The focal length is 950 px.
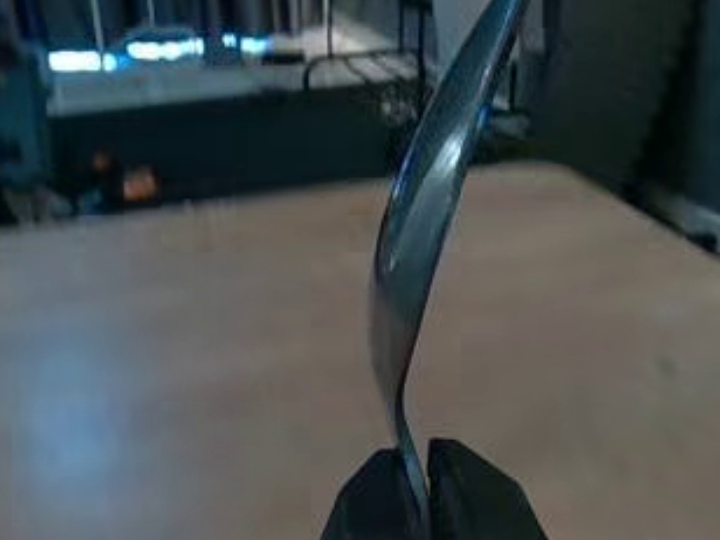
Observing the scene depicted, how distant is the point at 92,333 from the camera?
444 millimetres

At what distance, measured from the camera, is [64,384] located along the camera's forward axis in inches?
15.82

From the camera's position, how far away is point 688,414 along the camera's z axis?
14.55 inches

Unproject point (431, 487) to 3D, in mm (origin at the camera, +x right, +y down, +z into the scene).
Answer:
(7, 22, 94)

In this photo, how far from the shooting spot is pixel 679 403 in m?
0.378

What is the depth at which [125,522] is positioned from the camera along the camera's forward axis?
315mm

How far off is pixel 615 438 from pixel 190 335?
195mm

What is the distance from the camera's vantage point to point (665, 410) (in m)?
0.373

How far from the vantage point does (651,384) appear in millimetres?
392

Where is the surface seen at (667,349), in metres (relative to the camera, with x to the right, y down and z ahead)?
(0.133, 0.035, 0.418)

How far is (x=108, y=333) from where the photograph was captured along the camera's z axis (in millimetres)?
443

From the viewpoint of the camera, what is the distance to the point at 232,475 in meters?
0.339

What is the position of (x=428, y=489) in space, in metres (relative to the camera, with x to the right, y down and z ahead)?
(0.007, 0.022, 0.094)
